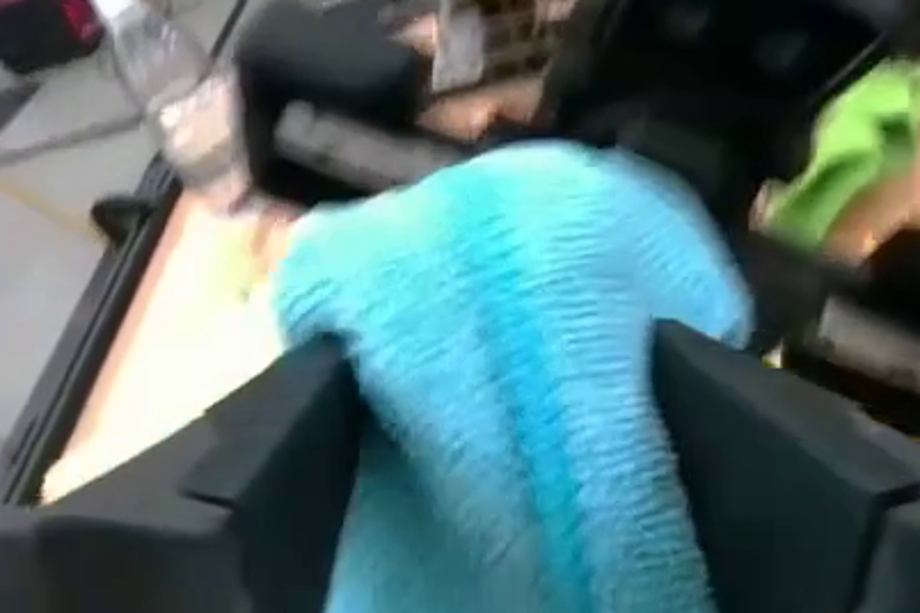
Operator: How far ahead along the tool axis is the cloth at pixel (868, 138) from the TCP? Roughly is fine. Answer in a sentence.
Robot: In the gripper's forward direction, the gap from the tips to the cloth at pixel (868, 138) measures 34 centimetres.
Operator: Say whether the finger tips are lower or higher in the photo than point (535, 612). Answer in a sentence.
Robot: The finger tips are higher in the photo.
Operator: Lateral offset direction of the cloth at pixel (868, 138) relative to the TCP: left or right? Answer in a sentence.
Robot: With respect to the fingers, the cloth at pixel (868, 138) is located on the right.
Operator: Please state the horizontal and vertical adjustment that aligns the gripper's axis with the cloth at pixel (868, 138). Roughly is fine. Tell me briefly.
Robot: Shift 25 centimetres to the right and 4 centimetres down.
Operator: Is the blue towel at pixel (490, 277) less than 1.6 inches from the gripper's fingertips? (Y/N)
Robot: Y
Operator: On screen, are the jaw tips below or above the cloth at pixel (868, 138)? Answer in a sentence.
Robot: The jaw tips appear below the cloth at pixel (868, 138) in the photo.
